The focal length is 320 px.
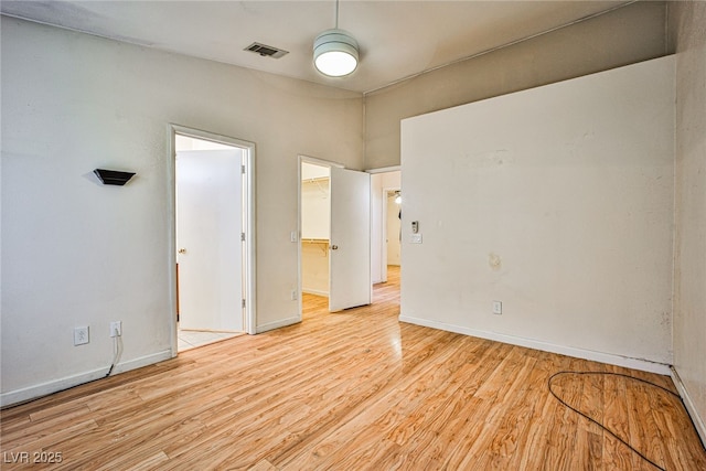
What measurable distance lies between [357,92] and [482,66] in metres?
1.81

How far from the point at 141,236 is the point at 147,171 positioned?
0.59 m

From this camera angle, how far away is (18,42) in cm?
228

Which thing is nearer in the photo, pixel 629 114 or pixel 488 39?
pixel 629 114

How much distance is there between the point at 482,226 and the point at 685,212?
1.55 meters

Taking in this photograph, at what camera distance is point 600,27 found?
305 centimetres

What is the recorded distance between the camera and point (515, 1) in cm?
275

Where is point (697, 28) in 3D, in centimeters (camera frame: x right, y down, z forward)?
(221, -133, 202)

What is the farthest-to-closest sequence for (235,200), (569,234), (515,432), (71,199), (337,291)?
1. (337,291)
2. (235,200)
3. (569,234)
4. (71,199)
5. (515,432)

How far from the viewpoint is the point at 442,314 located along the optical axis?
12.4 ft

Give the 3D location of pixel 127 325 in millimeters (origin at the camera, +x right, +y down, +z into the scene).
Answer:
(-1975, 792, 2762)

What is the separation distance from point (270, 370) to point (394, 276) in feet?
19.0

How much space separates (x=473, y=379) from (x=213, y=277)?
296 centimetres

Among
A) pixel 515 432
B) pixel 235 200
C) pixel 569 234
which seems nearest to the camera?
pixel 515 432

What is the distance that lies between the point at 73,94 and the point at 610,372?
4.92 m

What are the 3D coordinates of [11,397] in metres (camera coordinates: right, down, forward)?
(-2.43, 1.15, 2.25)

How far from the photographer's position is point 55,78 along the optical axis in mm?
2414

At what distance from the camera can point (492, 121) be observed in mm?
3400

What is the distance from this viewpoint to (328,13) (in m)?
2.71

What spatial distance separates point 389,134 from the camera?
470cm

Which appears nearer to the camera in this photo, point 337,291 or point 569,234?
point 569,234

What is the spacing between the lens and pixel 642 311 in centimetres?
266

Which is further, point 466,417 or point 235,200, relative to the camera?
point 235,200
